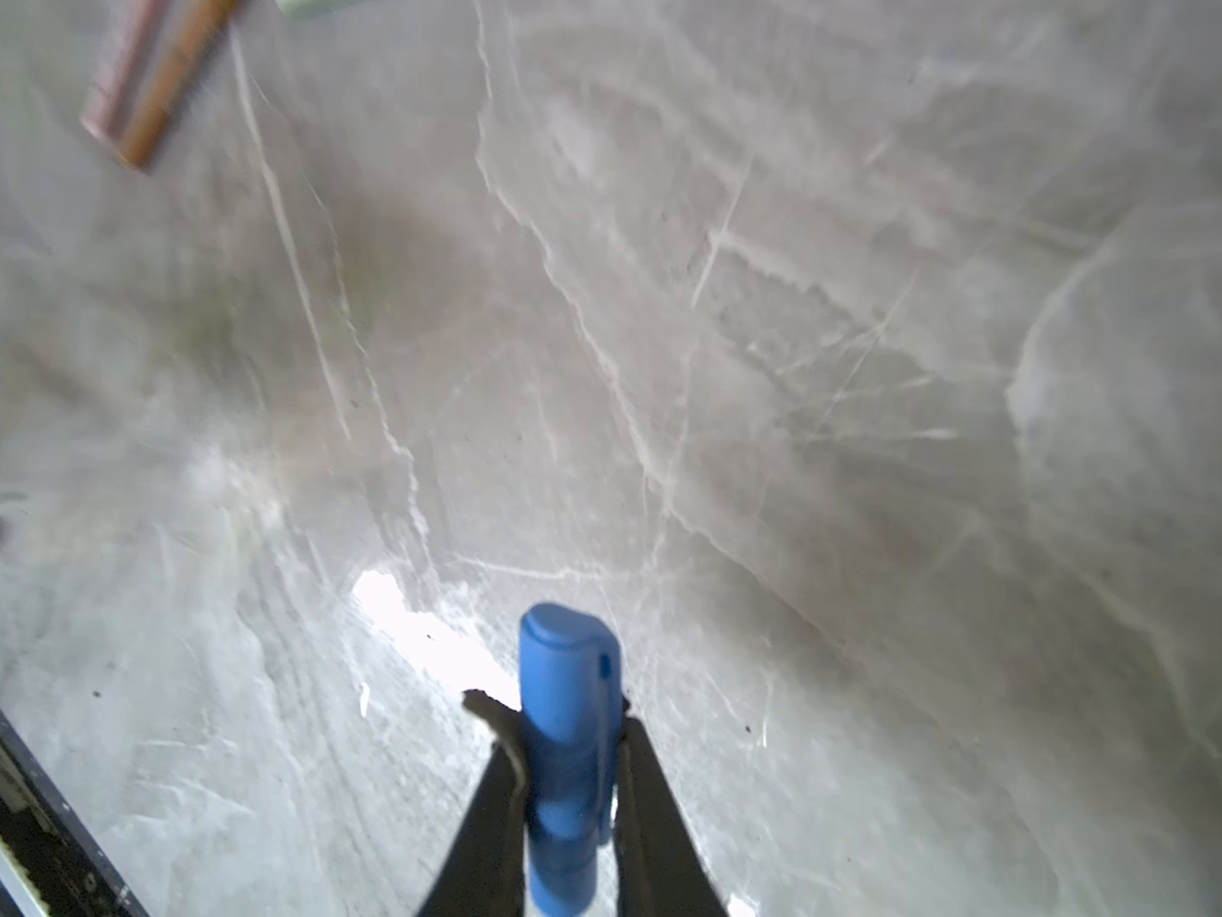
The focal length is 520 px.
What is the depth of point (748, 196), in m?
0.172
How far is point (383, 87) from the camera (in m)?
0.213
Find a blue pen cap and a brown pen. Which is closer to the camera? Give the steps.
Blue pen cap: at (567, 644), depth ≈ 7.6 cm
Brown pen: at (145, 119), depth ≈ 23.6 cm
Compare the depths: 7.6 < 23.6
Closer to the camera: blue pen cap
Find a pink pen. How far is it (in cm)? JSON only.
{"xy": [124, 43], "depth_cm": 24.6}
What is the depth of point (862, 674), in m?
0.152
